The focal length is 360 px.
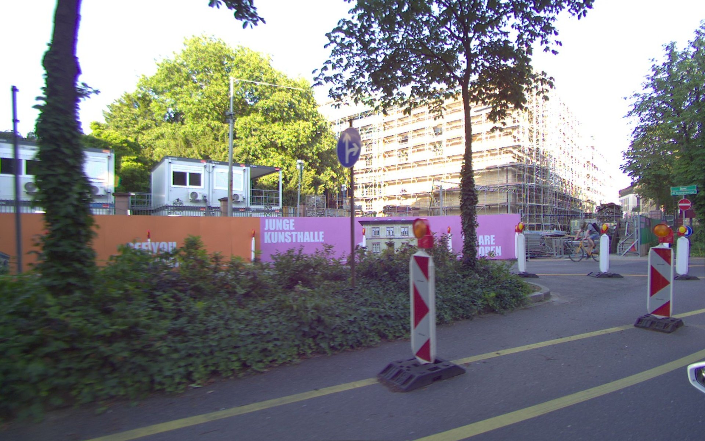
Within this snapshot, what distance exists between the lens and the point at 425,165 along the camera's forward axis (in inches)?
1890

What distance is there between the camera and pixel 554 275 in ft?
34.0

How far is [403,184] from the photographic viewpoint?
50490 millimetres

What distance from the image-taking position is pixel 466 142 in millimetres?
7202

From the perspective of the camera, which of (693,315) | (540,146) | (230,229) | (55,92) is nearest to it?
(55,92)

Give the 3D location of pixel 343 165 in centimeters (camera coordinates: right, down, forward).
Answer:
(-18, -84, 553)

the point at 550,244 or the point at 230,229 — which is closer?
the point at 230,229

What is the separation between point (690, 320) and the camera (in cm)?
579

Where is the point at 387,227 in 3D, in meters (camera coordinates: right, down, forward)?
(1.42, 0.19, 16.03)

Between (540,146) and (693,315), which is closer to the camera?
(693,315)

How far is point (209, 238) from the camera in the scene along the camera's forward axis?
532 inches

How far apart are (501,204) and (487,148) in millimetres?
6381

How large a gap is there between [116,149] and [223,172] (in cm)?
1028

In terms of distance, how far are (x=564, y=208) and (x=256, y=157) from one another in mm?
43870

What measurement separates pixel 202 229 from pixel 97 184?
9.78 metres

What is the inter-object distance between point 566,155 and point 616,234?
135ft

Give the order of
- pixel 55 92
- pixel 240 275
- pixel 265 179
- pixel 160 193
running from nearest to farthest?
pixel 55 92
pixel 240 275
pixel 160 193
pixel 265 179

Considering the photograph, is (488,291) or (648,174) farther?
(648,174)

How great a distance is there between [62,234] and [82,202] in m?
0.35

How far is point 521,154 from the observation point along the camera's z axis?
44.2 meters

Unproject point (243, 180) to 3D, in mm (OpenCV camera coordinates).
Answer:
(-7358, -2663, 23801)

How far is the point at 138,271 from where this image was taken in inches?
190

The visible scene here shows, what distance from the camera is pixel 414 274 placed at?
3586 mm
